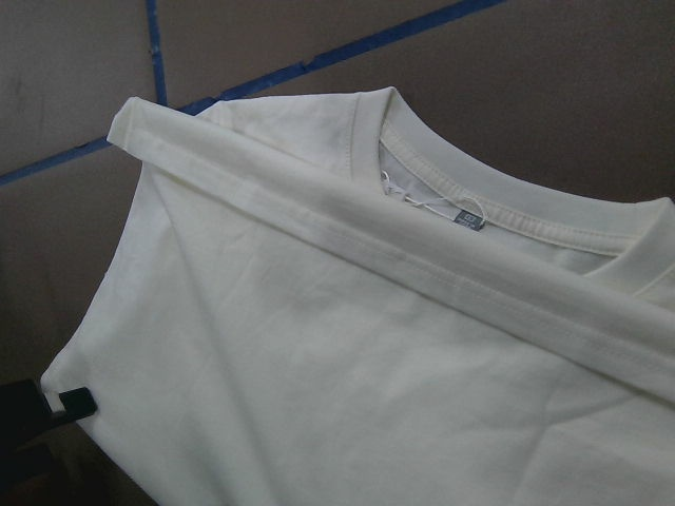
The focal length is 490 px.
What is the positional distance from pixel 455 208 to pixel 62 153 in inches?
13.66

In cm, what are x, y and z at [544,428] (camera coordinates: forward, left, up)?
(26.0, -11.0, -9.5)

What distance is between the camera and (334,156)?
0.32 m

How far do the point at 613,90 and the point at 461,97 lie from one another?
3.13 inches

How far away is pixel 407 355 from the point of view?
11.53 inches

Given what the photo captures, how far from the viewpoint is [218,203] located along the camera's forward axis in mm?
356

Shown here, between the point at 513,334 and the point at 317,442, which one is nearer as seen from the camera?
the point at 513,334

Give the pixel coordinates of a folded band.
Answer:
[422, 270]

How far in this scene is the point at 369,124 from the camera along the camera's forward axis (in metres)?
0.31

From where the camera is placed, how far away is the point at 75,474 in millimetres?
401

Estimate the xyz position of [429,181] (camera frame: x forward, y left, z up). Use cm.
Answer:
(29.5, -5.5, 4.2)

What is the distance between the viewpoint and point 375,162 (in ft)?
1.01

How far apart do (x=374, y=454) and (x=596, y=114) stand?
23.1 centimetres

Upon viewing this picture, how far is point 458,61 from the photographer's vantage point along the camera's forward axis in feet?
0.96

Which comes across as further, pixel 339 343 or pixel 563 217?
pixel 339 343

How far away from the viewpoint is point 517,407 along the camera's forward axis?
10.48 inches

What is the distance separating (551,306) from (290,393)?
171mm
